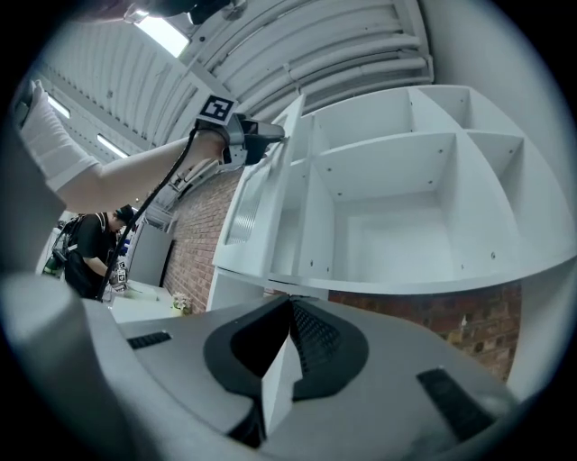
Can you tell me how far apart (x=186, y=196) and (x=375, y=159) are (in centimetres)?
330.6

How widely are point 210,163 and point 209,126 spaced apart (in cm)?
180.3

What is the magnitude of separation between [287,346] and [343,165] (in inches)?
17.99

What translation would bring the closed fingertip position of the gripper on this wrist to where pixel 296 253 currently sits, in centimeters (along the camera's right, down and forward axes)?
(2.0, -0.4, 15.1)

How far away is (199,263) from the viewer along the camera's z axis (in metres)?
1.078

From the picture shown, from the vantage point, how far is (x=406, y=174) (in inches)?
12.42

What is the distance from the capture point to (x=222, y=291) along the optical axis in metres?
0.383

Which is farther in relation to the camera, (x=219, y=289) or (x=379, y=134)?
(x=379, y=134)

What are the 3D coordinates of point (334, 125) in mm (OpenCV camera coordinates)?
(202, -456, 503)

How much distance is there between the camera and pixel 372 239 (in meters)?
0.415

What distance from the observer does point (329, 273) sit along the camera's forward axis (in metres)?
0.408

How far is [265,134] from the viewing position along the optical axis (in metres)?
0.262

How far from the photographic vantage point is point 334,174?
389 millimetres

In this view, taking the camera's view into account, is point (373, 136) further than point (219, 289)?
Yes

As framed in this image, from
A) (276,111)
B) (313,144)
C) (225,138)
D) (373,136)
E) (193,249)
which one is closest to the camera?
(225,138)

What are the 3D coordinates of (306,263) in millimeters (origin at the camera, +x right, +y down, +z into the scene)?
(35, 73, 275)

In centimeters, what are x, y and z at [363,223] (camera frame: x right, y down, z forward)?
(26.6, -1.5, 45.0)

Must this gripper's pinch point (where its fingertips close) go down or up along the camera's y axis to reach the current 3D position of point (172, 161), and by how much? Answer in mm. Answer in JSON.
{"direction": "up", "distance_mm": 181}

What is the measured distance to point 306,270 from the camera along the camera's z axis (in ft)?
0.894

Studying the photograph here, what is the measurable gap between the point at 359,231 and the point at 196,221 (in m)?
1.729

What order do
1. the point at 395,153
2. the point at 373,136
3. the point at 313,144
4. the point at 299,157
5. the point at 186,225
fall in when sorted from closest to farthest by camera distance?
the point at 395,153 → the point at 313,144 → the point at 373,136 → the point at 299,157 → the point at 186,225

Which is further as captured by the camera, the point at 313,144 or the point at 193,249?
the point at 193,249

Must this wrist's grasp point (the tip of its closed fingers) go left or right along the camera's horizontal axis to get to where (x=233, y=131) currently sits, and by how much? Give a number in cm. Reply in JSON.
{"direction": "left", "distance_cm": 9.9}

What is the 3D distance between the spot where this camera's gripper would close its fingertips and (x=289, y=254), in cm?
45.0

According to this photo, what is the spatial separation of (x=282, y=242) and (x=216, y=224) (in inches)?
33.31

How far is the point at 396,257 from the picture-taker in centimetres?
35.6

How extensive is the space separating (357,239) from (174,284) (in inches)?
75.27
